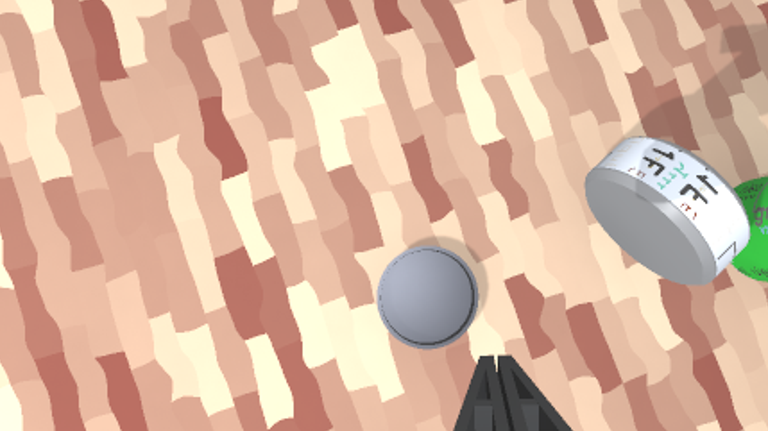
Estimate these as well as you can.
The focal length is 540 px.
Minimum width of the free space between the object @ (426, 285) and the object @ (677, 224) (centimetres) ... 8.1 centimeters
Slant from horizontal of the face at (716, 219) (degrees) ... 13 deg
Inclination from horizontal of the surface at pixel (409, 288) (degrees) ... 0 deg
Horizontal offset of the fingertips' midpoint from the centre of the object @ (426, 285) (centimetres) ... 1.4 centimeters
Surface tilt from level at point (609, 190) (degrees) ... 89 deg
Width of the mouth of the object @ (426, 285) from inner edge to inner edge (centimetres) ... 5.5 centimeters
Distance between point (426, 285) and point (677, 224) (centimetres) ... 14.1 centimeters
